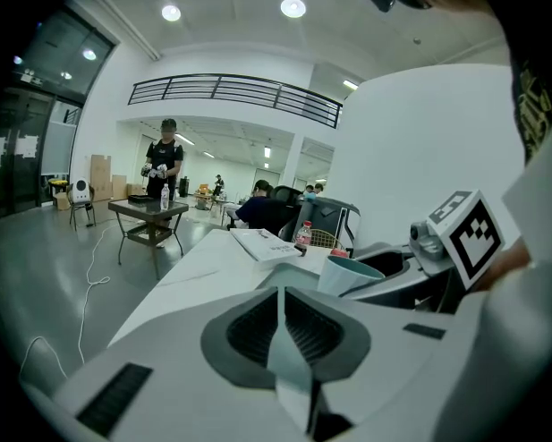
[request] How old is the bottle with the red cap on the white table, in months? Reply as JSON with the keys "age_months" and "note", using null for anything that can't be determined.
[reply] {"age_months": null, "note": "The bottle's age can't be told from the photo."}
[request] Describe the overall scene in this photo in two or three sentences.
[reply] The photo shows a bright, white-walled indoor workspace with a smooth grey floor and an upper level behind a dark railing. In the foreground, gripper jaws face a white table holding a cup, a bottle and other items. Further back, a person in a dark cap stands at a small table, and other people are in the room behind.
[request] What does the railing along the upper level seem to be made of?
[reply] Dark-painted metal
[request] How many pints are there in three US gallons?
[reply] 24 pints
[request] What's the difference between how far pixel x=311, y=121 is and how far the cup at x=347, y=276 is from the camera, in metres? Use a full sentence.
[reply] The camera's distance to pixel x=311, y=121 is greater than its distance to the cup at x=347, y=276 by 2.4 meters.
